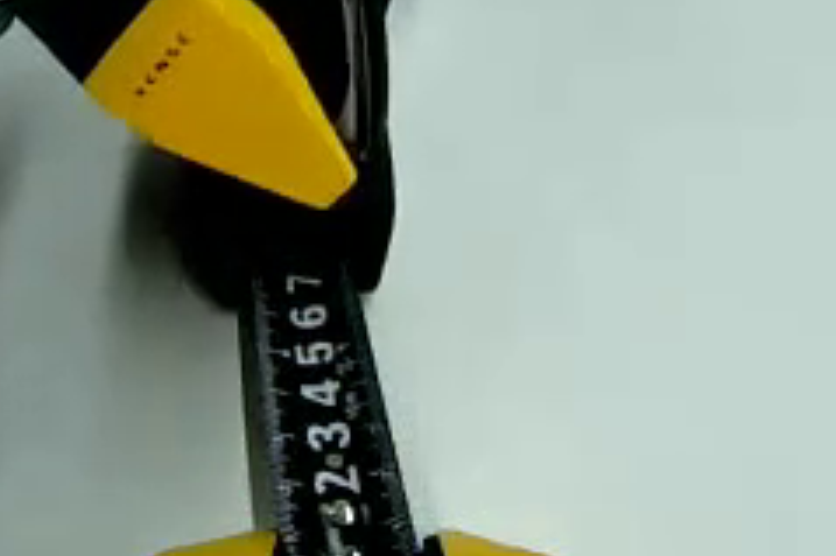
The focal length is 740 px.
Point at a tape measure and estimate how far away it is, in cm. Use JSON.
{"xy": [337, 512], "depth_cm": 11.2}
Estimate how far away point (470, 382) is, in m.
0.158
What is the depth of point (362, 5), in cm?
15.7
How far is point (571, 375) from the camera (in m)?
0.159
